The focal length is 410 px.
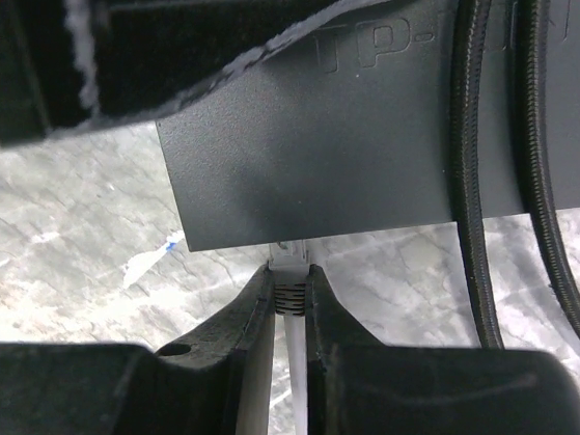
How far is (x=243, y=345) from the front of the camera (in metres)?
0.08

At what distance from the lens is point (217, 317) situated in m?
0.10

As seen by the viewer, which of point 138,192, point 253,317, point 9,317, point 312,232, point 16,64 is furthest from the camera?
point 9,317

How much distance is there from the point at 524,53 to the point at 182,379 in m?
0.11

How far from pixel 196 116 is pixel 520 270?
12.5 cm

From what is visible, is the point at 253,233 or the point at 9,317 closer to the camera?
the point at 253,233

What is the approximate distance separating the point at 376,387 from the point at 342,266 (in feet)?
0.39

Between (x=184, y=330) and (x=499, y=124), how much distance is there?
0.13 metres

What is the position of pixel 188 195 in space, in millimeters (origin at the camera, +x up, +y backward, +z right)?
(6, -116, -28)

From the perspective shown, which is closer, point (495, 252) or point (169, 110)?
point (169, 110)

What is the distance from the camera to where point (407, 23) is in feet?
0.33

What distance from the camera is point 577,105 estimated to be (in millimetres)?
103

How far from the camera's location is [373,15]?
101 millimetres

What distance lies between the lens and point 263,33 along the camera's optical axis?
6.1 centimetres

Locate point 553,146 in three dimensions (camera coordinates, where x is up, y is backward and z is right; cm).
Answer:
(1.9, -10.6, 7.1)

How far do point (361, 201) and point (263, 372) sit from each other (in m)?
0.06

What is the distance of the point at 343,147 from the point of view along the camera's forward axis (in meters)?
0.11

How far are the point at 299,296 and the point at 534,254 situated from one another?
0.09 metres

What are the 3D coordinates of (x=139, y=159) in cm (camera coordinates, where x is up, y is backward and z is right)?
(1.9, -13.8, -5.0)

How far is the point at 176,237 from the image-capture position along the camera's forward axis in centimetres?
14.8

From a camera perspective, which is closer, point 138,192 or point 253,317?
point 253,317

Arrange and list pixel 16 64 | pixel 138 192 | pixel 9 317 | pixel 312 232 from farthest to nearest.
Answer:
pixel 9 317 > pixel 138 192 > pixel 312 232 > pixel 16 64

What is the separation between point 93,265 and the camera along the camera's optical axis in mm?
154
